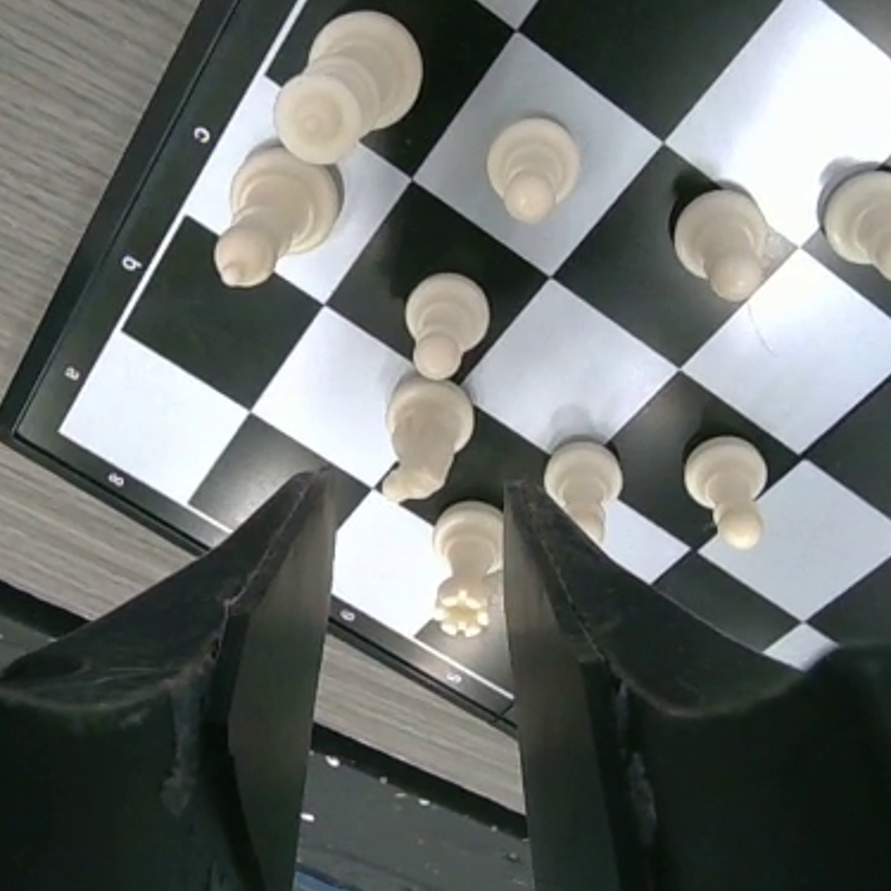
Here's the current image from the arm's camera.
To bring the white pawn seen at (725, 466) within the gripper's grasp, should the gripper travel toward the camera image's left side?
No

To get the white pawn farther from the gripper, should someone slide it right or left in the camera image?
Right

